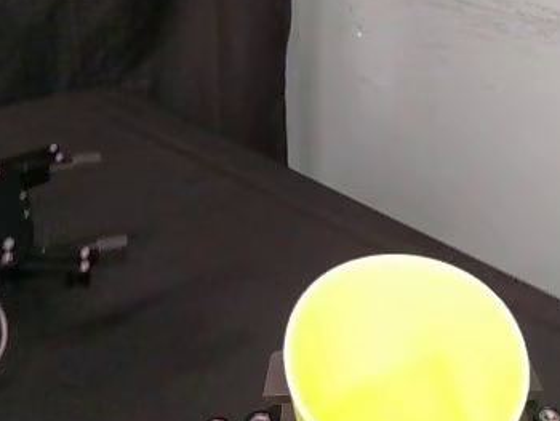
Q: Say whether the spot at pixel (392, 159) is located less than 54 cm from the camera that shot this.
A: no
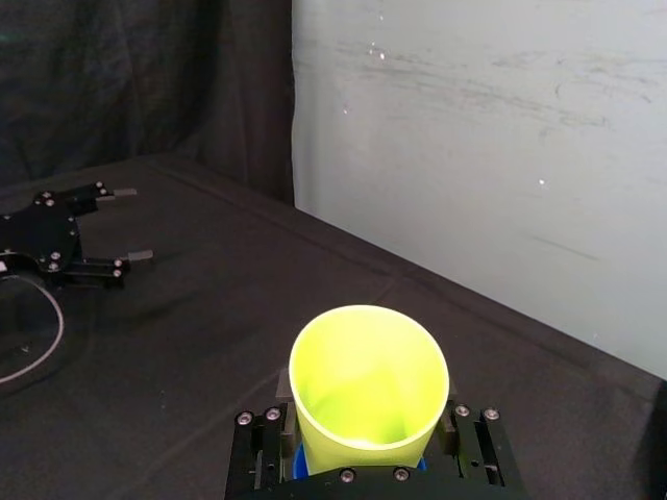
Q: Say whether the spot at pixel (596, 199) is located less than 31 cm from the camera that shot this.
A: no
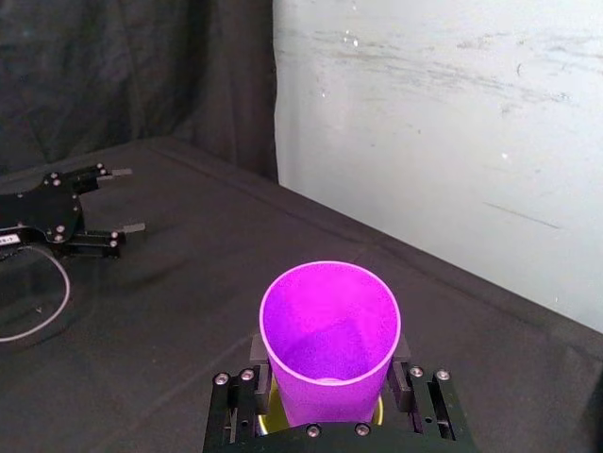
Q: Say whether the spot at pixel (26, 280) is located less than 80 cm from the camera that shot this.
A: yes
